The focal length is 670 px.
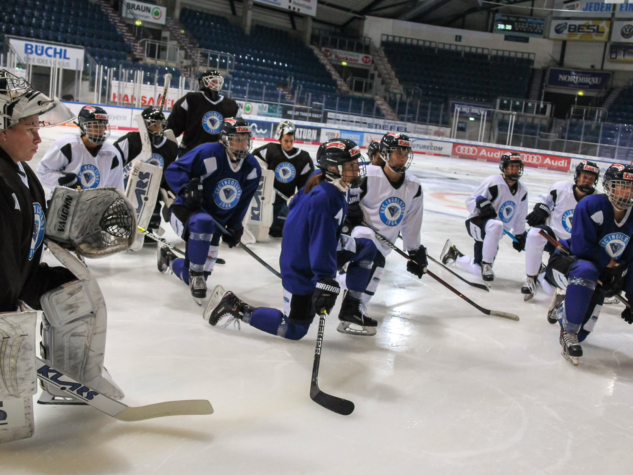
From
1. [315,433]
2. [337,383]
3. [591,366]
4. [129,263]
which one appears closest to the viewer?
[315,433]

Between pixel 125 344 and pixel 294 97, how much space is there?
53.9 ft

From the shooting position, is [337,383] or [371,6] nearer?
[337,383]

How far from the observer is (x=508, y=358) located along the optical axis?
12.0 feet

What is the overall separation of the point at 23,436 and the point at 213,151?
2468 mm

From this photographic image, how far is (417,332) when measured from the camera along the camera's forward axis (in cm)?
400

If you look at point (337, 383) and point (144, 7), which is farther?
point (144, 7)

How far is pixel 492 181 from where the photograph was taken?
5.74 m

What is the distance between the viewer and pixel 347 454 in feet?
7.76

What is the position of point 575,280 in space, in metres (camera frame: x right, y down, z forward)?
(1.42, 0.24, 3.69)

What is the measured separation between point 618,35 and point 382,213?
26.0 metres

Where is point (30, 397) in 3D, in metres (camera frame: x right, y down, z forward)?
(-0.88, 0.49, 2.06)

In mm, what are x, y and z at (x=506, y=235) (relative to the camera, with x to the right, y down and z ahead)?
(2178, -26, 7727)

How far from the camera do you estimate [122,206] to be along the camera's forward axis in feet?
7.59

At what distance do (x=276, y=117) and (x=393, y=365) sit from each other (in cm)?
1526

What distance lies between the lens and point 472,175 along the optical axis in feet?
49.7

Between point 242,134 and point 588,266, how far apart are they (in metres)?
2.18

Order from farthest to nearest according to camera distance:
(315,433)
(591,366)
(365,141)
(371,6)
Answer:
1. (371,6)
2. (365,141)
3. (591,366)
4. (315,433)

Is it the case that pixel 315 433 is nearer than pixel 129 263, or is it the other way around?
pixel 315 433

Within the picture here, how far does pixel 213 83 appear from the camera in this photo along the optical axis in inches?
230

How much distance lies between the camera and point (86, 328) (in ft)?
7.38

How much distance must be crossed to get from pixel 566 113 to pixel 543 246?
2489cm

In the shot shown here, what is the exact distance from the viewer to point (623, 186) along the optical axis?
3705mm
